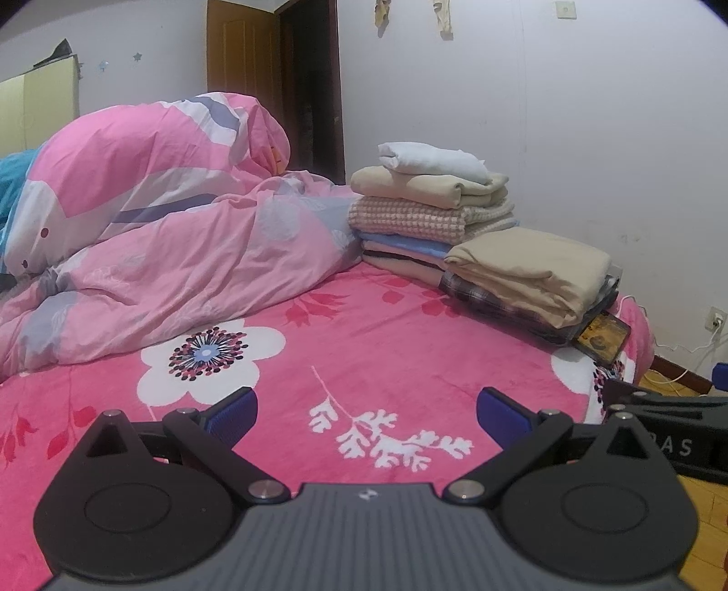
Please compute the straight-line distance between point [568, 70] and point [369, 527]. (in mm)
1526

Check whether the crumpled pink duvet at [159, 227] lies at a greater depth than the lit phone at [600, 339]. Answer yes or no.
yes

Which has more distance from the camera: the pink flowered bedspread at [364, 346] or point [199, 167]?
point [199, 167]

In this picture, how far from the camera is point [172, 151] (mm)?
575

